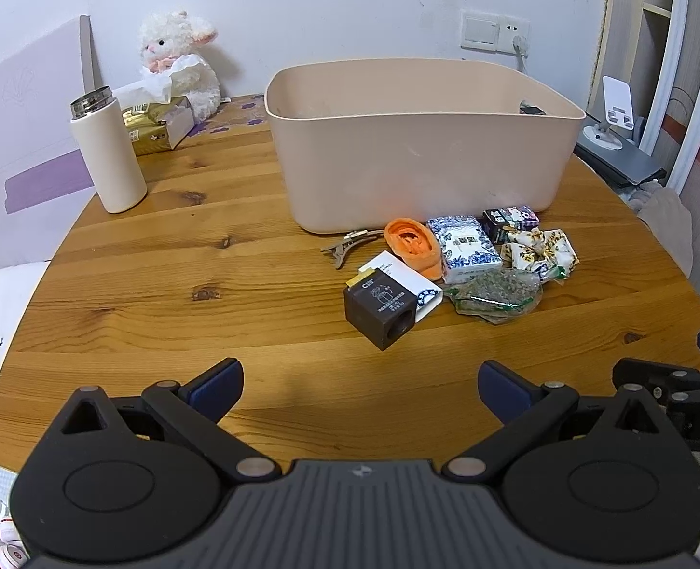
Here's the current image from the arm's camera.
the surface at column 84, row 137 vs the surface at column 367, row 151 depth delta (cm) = 4.5
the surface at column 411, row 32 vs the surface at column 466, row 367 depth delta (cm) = 36.8
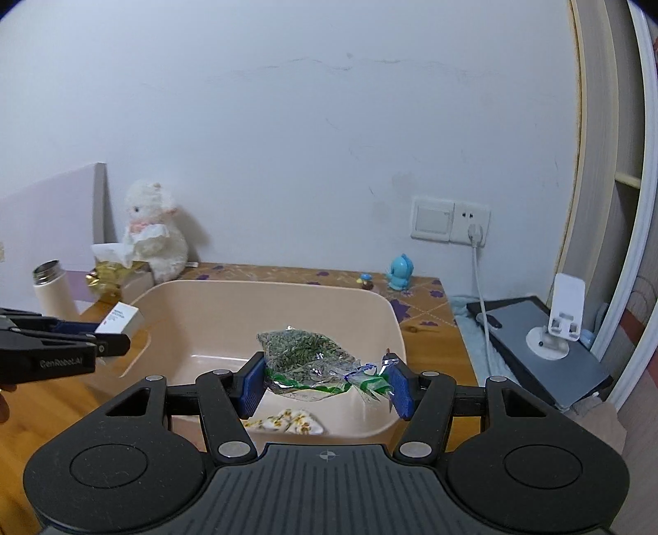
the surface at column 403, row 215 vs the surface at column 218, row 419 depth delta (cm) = 54.9
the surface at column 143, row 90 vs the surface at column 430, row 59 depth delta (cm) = 7.1
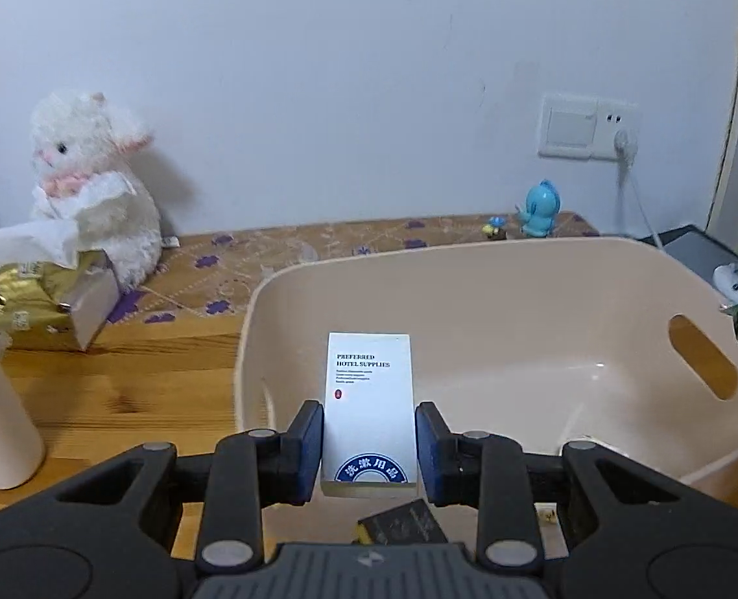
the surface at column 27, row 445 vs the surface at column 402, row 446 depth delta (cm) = 13.9
